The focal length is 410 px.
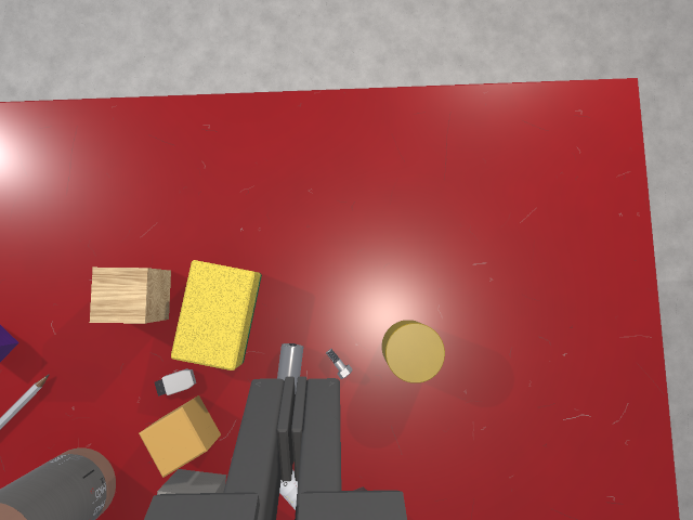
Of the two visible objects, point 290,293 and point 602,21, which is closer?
point 290,293

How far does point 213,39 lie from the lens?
1.22 metres

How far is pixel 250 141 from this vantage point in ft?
1.35

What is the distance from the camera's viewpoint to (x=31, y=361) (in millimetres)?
396

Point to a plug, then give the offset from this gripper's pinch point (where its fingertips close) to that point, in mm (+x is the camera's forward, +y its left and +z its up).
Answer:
(175,382), offset (277, 148, -79)

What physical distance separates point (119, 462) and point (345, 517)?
41.3cm

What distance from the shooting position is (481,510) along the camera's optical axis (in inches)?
15.23

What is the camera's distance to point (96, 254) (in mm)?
403

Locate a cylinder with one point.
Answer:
[413,351]

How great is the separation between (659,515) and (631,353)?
15.2cm

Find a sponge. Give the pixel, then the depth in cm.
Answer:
[216, 315], 36.5 cm

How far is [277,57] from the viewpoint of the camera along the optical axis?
47.97 inches

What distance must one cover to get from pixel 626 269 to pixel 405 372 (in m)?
0.25

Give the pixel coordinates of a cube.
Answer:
(130, 295)

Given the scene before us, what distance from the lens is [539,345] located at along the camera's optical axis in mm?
398

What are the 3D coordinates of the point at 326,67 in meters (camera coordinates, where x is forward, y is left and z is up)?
(1.217, 0.060, 0.571)

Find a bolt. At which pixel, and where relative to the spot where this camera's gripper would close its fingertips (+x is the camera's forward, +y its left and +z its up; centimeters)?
(339, 364), offset (27.8, -0.6, -6.1)

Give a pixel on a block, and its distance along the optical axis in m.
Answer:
[180, 436], 0.349 m

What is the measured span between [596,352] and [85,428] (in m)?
0.50

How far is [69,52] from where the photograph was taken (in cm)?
121.8

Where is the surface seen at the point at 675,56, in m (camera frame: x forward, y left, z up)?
(1.222, -0.981, 0.606)

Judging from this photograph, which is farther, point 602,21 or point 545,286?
point 602,21

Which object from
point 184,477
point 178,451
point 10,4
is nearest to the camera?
point 178,451
